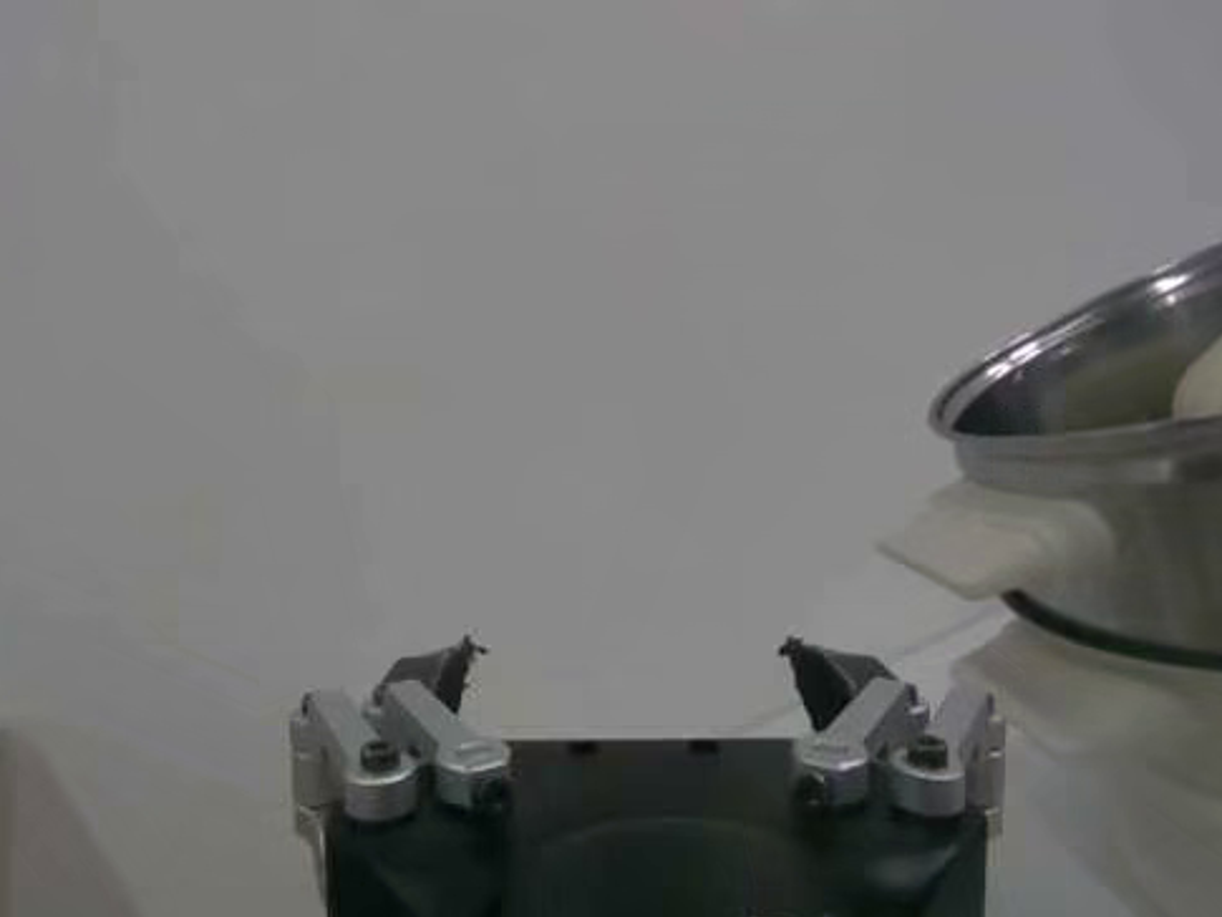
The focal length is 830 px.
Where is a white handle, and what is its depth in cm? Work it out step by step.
Pixel: (993, 542)
Edges: (906, 528), (1106, 566)
Size in pixels = √((1106 − 906)² + (566 − 528)²) = 204 px
Actual size ≈ 6.9 cm
Distance = focal length × actual size ÷ size in pixels = 830 × 6.9 ÷ 204 = 28.1 cm
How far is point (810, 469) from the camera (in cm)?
60.2
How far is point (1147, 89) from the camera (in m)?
0.57
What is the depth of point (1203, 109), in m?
0.57
